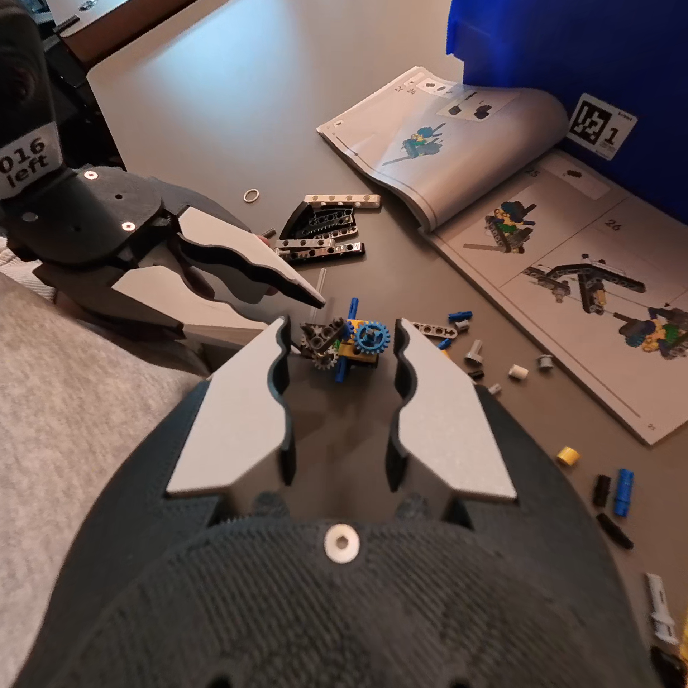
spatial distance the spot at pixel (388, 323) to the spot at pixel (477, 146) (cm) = 15
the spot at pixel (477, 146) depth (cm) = 21
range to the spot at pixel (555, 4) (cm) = 17
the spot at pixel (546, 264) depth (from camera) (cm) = 20
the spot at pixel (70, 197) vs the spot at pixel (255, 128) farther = spot at pixel (255, 128)
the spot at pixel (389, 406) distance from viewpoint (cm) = 19
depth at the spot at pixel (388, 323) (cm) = 21
